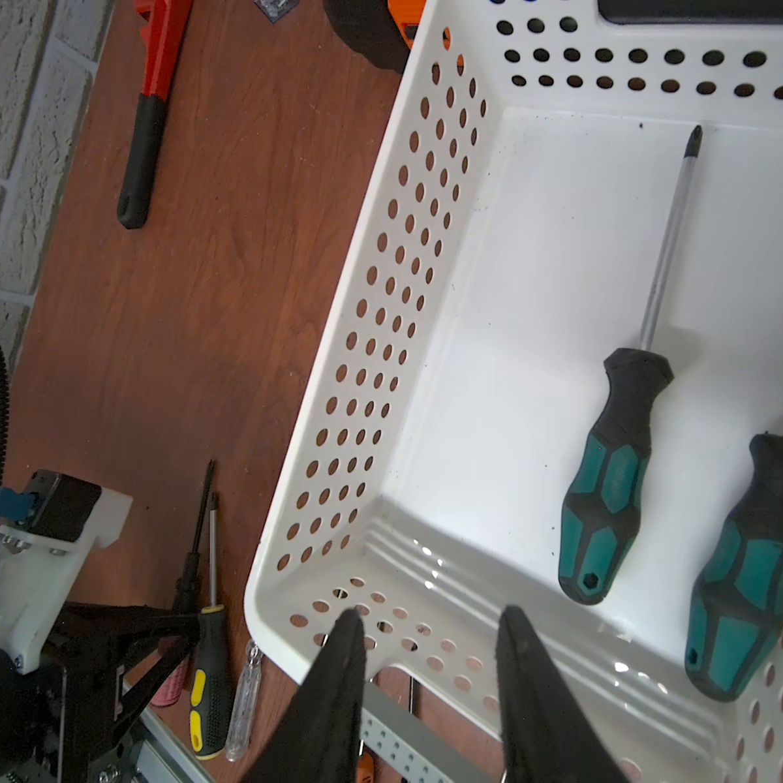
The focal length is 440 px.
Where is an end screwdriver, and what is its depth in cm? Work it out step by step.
Location: (601, 512)
Endpoints: (608, 357), (671, 371)
Apparent size = √((671 − 608)² + (371 − 357)²) = 65 px
True size ≈ 2.8 cm
Depth = focal length × true size / apparent size = 440 × 2.8 / 65 = 19.0 cm
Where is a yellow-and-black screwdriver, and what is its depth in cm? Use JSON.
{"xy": [209, 694], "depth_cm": 28.9}
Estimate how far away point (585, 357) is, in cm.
22.3
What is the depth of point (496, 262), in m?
0.248
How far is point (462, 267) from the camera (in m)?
0.256
